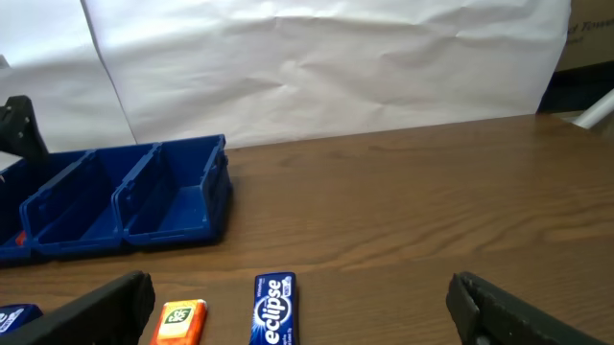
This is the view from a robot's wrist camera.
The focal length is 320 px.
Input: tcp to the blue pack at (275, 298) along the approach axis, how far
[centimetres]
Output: approximately 11.5 centimetres
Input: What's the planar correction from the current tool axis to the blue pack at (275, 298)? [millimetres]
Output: left: 28 millimetres; down: 149 millimetres
